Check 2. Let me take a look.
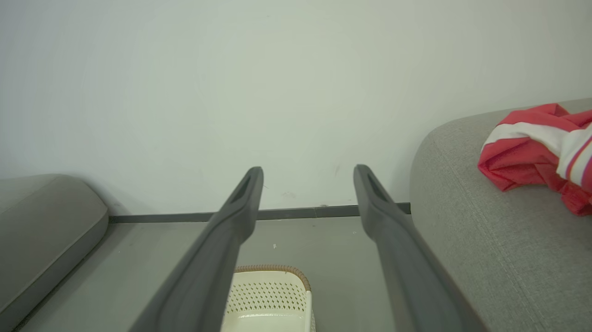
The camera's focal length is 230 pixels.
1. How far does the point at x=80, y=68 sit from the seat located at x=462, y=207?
94.1 centimeters
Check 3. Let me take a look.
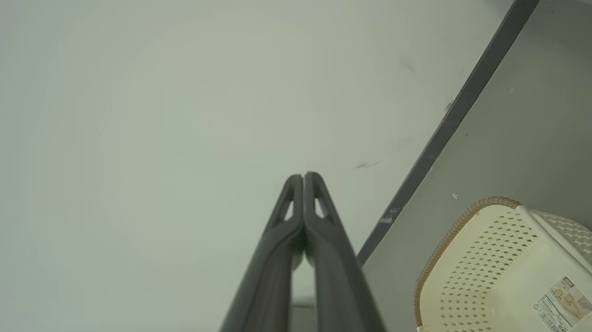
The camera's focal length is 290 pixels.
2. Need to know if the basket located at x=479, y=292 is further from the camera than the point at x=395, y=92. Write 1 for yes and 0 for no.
0
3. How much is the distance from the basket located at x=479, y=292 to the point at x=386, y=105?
39.1 centimeters
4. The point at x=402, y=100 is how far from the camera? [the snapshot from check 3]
61.9 centimeters
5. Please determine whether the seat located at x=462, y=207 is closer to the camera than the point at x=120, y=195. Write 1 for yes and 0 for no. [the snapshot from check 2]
1
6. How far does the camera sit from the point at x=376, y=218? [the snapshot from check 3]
87.1 centimeters
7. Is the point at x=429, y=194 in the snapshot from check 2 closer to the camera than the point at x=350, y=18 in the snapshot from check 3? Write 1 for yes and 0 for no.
1
